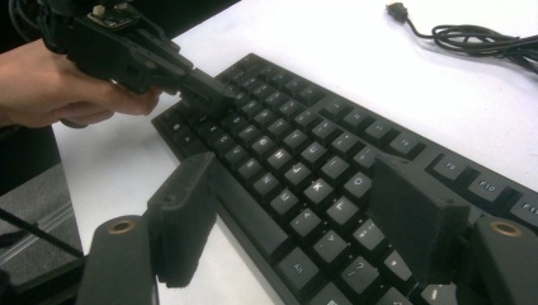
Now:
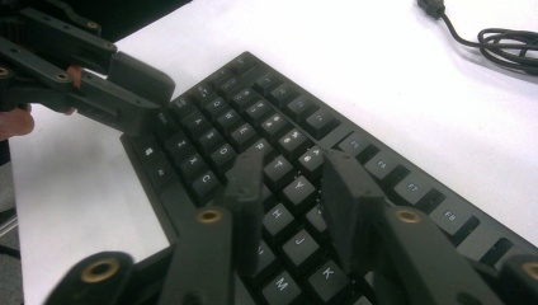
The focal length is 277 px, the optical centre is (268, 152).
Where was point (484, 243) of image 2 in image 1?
[427, 158]
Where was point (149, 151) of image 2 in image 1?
[176, 126]
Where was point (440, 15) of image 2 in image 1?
[405, 20]
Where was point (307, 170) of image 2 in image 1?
[301, 126]
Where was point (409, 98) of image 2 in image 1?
[380, 79]
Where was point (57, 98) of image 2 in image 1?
moved
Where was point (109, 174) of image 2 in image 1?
[143, 150]
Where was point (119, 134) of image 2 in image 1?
[149, 119]
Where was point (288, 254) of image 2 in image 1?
[288, 179]
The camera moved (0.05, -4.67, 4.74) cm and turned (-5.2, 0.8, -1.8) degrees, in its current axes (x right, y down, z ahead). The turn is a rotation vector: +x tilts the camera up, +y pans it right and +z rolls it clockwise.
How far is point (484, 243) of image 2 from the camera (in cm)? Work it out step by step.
Same point in image 1: (427, 158)
Lens distortion: small
Corrected for the turn = (427, 158) rotated by (5.2, -0.8, 1.8) degrees = (422, 138)
Parallax in y = 138 - 243 = -105 px
Pixels from centre = 138 - 152 = -14 px
Depth = (focal length × move down - pixels from centre × move ahead) / parallax = (277 × (-4.67) - (-14) × 4.74) / (-105) = (-1293.59 - (-66.36)) / (-105) = -1227.23 / (-105) = 11.7 cm
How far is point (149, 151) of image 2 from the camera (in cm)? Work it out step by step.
Same point in image 1: (176, 126)
Lens distortion: small
Corrected for the turn = (176, 126) rotated by (5.2, -0.8, 1.8) degrees = (172, 97)
Parallax in y = 97 - 151 = -54 px
Pixels from centre = 97 - 152 = -55 px
Depth = (focal length × move down - pixels from centre × move ahead) / parallax = (277 × (-4.67) - (-55) × 4.74) / (-54) = (-1293.59 - (-260.7)) / (-54) = -1032.89 / (-54) = 19.1 cm
